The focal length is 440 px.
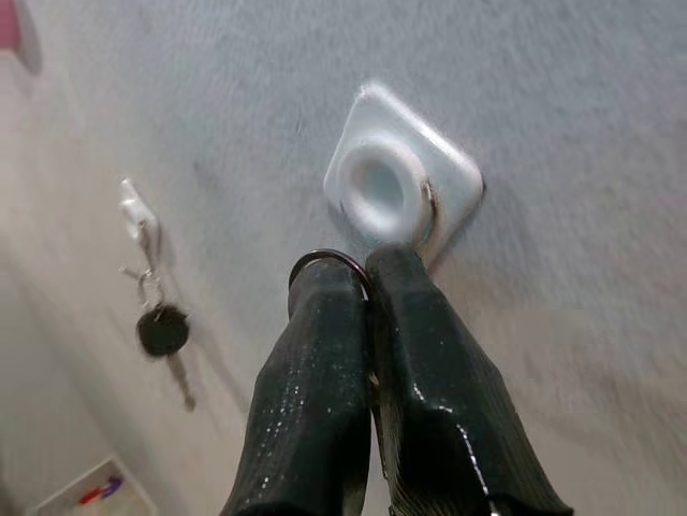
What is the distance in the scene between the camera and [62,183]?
407 millimetres

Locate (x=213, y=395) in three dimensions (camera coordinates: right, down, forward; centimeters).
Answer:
(-9.5, 10.8, 31.6)

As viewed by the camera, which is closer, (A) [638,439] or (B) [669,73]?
(B) [669,73]

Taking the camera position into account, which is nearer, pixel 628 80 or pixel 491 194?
pixel 628 80

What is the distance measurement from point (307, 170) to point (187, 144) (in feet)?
0.28

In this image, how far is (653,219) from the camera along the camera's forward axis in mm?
76

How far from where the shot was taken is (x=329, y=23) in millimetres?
110

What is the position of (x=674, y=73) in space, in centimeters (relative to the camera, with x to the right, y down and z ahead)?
(5.2, -2.7, 6.6)

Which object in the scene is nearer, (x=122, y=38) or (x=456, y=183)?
(x=456, y=183)

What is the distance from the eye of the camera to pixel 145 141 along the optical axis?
228 millimetres

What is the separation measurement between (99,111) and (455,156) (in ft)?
0.82

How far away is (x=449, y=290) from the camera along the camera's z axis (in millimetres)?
116

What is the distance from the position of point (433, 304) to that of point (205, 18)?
0.13 meters

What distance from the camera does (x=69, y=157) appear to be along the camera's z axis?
14.05 inches

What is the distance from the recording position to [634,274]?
0.08 metres

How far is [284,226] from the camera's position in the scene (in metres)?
0.16

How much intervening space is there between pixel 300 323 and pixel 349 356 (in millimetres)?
13

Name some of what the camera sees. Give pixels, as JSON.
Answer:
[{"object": "metal key ring", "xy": [329, 253]}]
